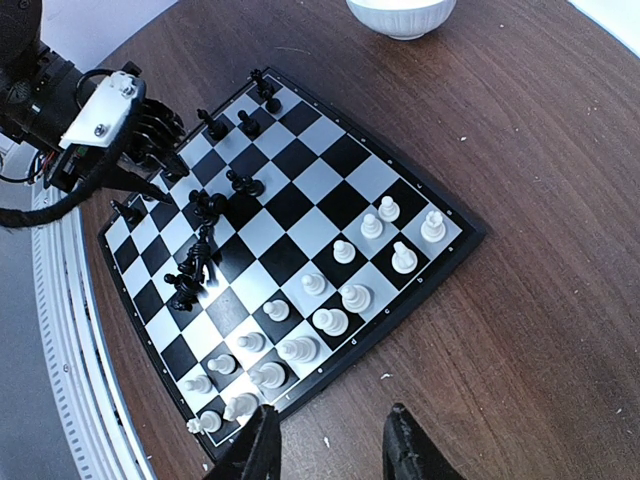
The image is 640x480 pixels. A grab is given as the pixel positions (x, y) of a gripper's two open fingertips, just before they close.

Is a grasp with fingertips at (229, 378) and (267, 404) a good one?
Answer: No

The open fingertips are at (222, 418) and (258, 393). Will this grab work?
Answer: No

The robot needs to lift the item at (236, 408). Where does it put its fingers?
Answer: [[222, 393], [259, 419]]

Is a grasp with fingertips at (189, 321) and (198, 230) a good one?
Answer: No

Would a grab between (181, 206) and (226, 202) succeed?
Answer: No

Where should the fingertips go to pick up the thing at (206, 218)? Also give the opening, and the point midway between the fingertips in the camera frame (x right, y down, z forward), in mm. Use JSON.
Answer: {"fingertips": [[183, 253], [220, 256]], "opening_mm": 41, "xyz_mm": [-107, 15, 280]}

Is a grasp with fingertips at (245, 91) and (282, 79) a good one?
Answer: Yes

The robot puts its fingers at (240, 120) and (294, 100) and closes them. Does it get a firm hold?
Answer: No

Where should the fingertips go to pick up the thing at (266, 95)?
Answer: [[251, 95], [276, 82]]

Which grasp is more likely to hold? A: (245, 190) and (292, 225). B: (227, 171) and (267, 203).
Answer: B

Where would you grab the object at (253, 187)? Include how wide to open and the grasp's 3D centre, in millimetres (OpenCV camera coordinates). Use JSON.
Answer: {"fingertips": [[218, 183], [277, 188]], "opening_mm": 62, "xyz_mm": [-68, -45, 286]}

